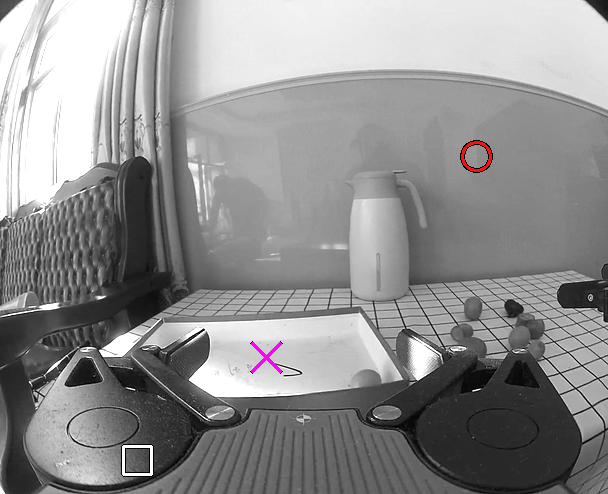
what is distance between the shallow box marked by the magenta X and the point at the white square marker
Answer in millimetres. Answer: 365 millimeters
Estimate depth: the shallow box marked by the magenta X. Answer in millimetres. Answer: 391 millimeters
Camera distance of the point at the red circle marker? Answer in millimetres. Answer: 614 millimeters
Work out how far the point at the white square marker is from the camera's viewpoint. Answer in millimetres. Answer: 39 millimeters
